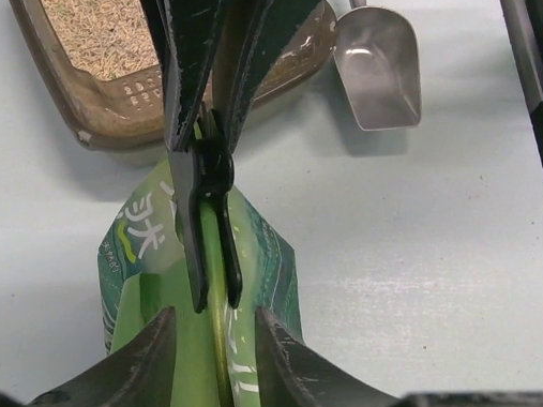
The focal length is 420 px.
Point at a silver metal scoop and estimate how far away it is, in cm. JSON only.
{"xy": [377, 47], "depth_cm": 42.0}
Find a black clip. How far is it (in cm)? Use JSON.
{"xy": [202, 172], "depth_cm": 15.6}
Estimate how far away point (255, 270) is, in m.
0.213
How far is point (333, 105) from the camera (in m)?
0.418
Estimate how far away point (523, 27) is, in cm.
43.5
